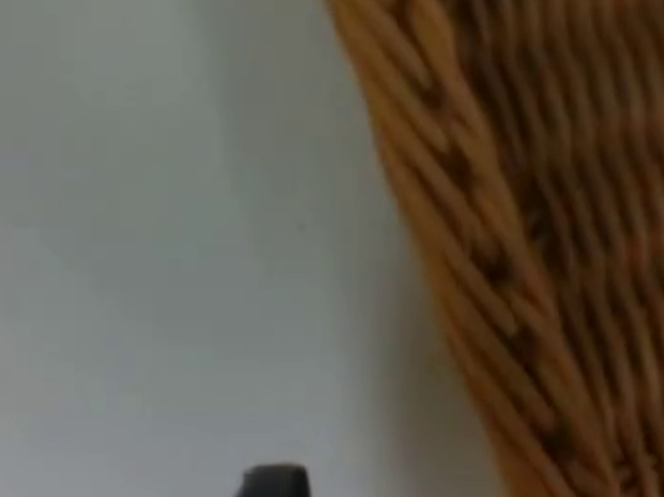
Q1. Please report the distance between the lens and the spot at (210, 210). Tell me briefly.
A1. The camera sees the spot at (210, 210) at a depth of 21.9 centimetres.

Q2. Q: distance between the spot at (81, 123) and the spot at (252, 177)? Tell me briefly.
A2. The distance separating the spot at (81, 123) and the spot at (252, 177) is roughly 3.3 centimetres.

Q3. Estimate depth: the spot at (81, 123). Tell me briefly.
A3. Seen from the camera, the spot at (81, 123) lies at a depth of 21.8 centimetres.

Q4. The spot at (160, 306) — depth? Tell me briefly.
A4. Measured from the camera, the spot at (160, 306) is 21.3 centimetres away.

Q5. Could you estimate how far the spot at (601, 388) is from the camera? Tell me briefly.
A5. From the lens, the spot at (601, 388) is about 22.0 centimetres away.

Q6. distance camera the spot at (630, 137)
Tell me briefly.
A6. From the lens, the spot at (630, 137) is about 23.0 centimetres away.

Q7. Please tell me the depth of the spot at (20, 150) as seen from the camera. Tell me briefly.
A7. Looking through the camera, the spot at (20, 150) is about 21.4 centimetres away.

